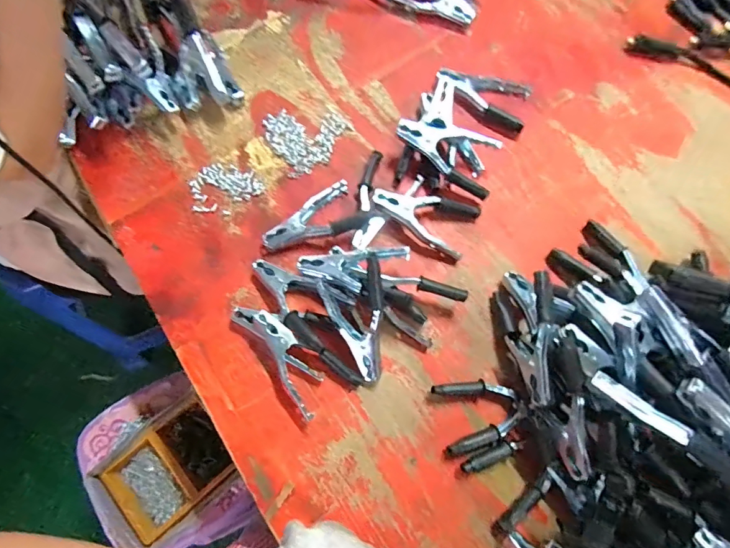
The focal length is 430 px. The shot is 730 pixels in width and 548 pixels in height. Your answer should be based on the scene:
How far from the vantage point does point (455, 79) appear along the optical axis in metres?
0.623

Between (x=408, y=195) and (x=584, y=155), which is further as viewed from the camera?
(x=584, y=155)

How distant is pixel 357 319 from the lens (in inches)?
21.12

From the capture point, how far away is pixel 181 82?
606 mm

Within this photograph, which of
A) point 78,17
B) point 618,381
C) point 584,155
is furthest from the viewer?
point 584,155

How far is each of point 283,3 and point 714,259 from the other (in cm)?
72.1

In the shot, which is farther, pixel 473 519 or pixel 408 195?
pixel 408 195

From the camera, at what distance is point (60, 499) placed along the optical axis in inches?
47.67

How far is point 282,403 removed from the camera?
51.8cm

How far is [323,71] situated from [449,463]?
57.0 cm

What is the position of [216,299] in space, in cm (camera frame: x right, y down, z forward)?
(-19.6, 3.4, 55.2)

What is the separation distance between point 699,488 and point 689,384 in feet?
0.478

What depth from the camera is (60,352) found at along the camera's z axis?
1321 millimetres

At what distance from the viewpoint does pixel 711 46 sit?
2.324ft

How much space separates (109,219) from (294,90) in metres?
0.319

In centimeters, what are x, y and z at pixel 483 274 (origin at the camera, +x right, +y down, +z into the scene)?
(15.3, 0.4, 58.0)

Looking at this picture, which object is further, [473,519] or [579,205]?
[579,205]

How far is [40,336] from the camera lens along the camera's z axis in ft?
4.253

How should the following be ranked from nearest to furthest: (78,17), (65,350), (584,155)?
(78,17)
(584,155)
(65,350)

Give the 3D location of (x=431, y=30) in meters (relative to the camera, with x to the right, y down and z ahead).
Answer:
(0.098, -0.369, 0.696)

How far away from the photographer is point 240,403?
514 millimetres

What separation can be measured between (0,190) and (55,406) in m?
1.063

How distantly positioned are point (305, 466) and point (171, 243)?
0.336 m
